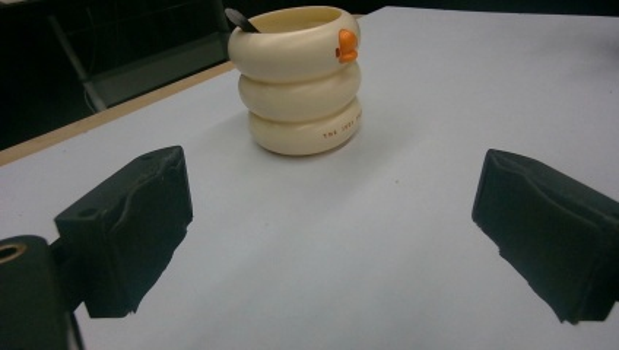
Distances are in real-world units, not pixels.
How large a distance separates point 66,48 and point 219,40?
2.420 feet

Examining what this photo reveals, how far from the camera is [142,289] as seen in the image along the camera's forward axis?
2.86 inches

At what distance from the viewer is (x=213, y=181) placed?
260 mm

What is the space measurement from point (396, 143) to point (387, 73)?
0.517 feet

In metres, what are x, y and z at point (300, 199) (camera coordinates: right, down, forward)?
(-0.007, 0.017, 0.232)

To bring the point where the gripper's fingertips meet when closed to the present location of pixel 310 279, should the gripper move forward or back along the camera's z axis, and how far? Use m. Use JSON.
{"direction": "forward", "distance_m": 0.067}

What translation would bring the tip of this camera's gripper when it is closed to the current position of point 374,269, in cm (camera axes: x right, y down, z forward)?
(2.7, 5.1, 6.7)

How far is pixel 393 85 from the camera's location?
36.7 centimetres

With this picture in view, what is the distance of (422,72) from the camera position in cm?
38.8

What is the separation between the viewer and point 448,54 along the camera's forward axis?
1.392ft

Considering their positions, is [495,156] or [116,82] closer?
[495,156]

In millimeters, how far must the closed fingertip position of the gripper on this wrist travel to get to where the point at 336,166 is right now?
146

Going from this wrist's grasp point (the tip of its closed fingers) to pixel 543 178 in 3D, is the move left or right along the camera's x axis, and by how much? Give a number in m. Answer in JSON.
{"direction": "right", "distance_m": 0.041}

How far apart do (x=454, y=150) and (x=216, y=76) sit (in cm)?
34.5

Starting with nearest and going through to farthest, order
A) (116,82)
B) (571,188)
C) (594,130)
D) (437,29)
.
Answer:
(571,188)
(594,130)
(437,29)
(116,82)

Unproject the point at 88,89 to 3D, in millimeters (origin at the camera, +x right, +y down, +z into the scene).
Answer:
(-998, -386, 1416)

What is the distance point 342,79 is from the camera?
0.237 m

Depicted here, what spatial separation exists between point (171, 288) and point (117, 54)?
5.490 feet

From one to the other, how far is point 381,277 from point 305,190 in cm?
9.0

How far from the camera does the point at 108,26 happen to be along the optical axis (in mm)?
1435

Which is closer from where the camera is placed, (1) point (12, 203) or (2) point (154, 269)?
(2) point (154, 269)

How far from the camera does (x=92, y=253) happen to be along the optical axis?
6.3 centimetres

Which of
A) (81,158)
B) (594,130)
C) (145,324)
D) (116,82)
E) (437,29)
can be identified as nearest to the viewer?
(145,324)

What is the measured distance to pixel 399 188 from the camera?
0.228 m

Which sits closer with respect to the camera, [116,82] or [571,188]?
[571,188]

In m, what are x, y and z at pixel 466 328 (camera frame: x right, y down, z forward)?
(0.073, 0.072, 0.148)
